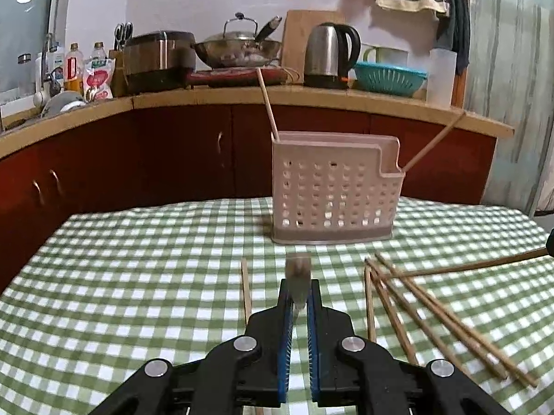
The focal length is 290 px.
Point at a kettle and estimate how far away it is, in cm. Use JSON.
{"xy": [329, 60], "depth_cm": 79.6}
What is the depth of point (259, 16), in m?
1.048
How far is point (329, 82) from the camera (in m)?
0.821
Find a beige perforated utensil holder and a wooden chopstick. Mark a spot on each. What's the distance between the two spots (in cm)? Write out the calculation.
Beige perforated utensil holder: pixel (335, 184), depth ~ 36.2 cm
Wooden chopstick: pixel (244, 265), depth ~ 34.6 cm
Offset across the image ~ 15.3 cm
Depth offset = 36.2 - 34.6 = 1.6 cm
Straight-line distance = sqrt(offset across the image**2 + depth offset**2) = sqrt(15.3**2 + 1.6**2) = 15.4 cm
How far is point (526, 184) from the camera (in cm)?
137.8
